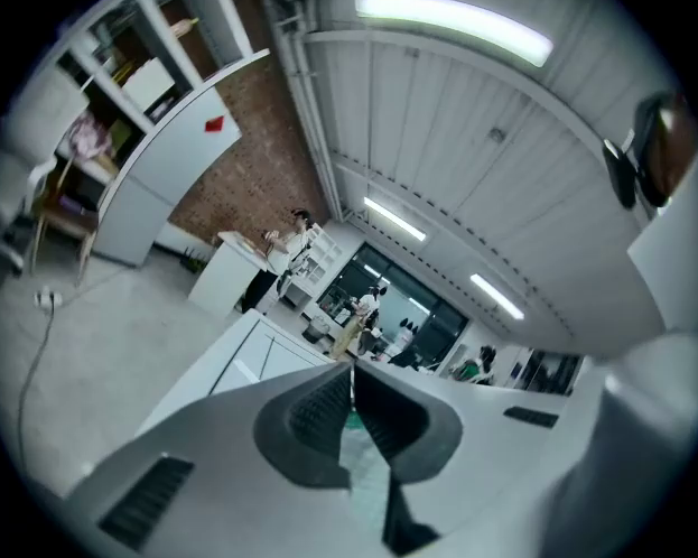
the spot at (x=280, y=206) compared to the brick wall near (x=260, y=161), nearer: the brick wall near (x=260, y=161)
viewer distance to the spot at (x=201, y=205): 1.64 meters
closer one (the spot at (x=223, y=277), the spot at (x=347, y=203)): the spot at (x=223, y=277)
nearer the camera, the spot at (x=320, y=213) or the spot at (x=476, y=169): the spot at (x=476, y=169)
